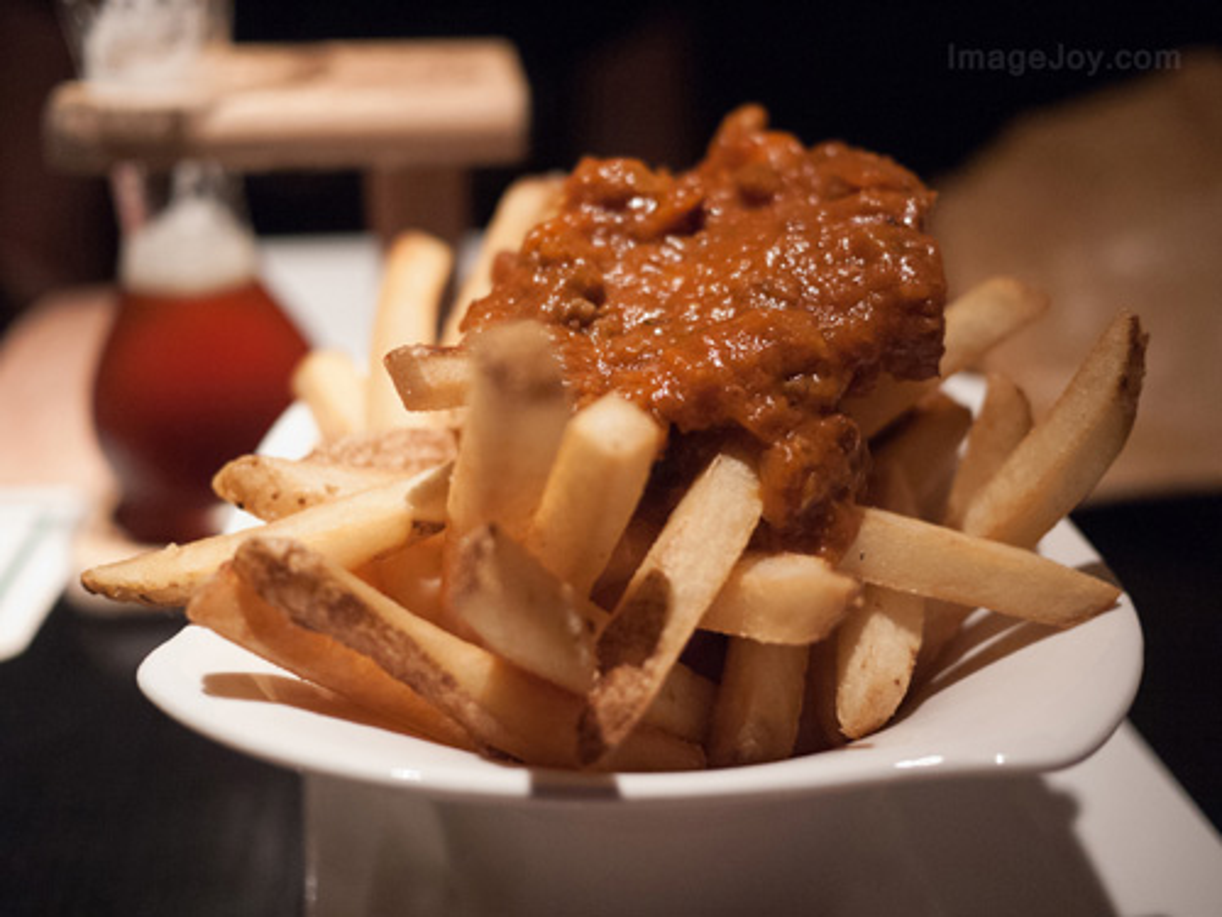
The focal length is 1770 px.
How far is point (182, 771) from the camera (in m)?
0.39
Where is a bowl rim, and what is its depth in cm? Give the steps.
Position in the image: (885, 756)
Opposite edges: (167, 712), (1127, 705)
Apparent size = √((1127 - 167)² + (712 - 705)²) = 960 px
Actual size ≈ 16.0 cm
Distance from the camera = focal length · actual size / apparent size = 1770 · 16.0 / 960 = 29.5 cm
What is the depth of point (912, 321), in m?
0.33
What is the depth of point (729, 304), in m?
0.33
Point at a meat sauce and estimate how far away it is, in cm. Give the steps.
Position in the image: (739, 306)
Opposite edges: (534, 233), (934, 370)
Apparent size = √((934 - 534)² + (370 - 233)²) = 423 px
Actual size ≈ 8.0 cm
Distance from the camera = focal length · actual size / apparent size = 1770 · 8.0 / 423 = 33.5 cm
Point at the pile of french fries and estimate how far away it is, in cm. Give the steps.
Position in the image: (597, 595)
Opposite edges: (84, 580), (1088, 492)
Apparent size = √((1088 - 84)² + (580 - 492)²) = 1008 px
Actual size ≈ 17.6 cm
Distance from the camera = focal length · actual size / apparent size = 1770 · 17.6 / 1008 = 30.9 cm
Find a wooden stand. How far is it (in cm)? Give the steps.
Position in the image: (318, 118)
Opposite edges: (50, 118), (529, 118)
Apparent size = 529 - 50 = 479 px
Actual size ≈ 14.9 cm
Distance from the camera = focal length · actual size / apparent size = 1770 · 14.9 / 479 = 55.1 cm
